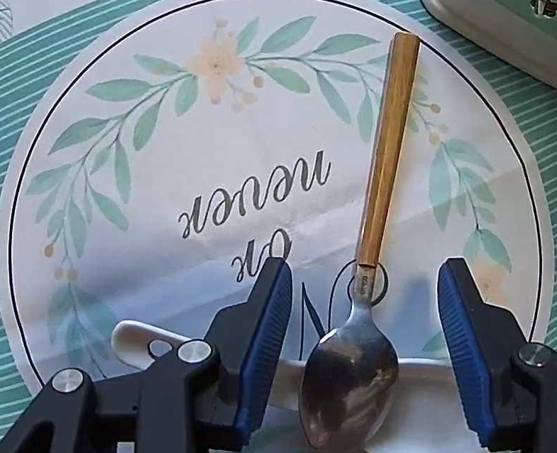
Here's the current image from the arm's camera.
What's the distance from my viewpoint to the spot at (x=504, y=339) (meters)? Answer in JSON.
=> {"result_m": 0.082}
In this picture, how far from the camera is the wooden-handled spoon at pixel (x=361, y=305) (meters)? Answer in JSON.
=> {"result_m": 0.132}
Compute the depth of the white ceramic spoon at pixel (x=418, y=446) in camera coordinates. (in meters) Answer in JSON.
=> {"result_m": 0.120}
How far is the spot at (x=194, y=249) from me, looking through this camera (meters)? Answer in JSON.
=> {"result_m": 0.135}
